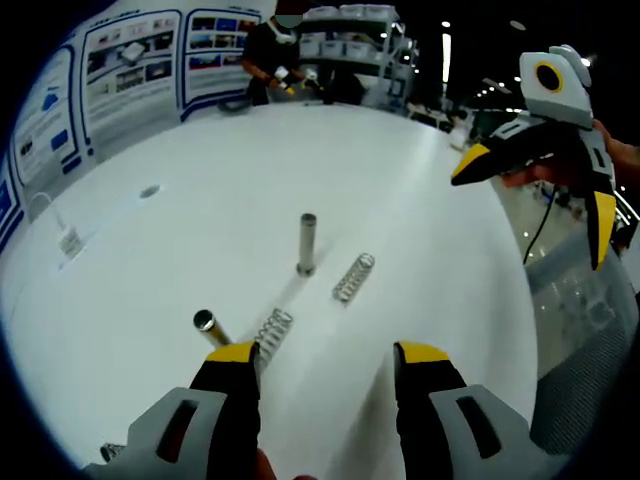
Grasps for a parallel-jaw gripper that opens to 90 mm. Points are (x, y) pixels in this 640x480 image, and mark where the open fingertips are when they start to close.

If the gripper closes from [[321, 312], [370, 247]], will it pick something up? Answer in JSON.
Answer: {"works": true}

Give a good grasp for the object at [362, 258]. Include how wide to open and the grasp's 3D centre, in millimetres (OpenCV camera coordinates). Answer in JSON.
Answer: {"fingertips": [[328, 302], [377, 259]], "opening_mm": 70, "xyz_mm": [29, 30, 181]}

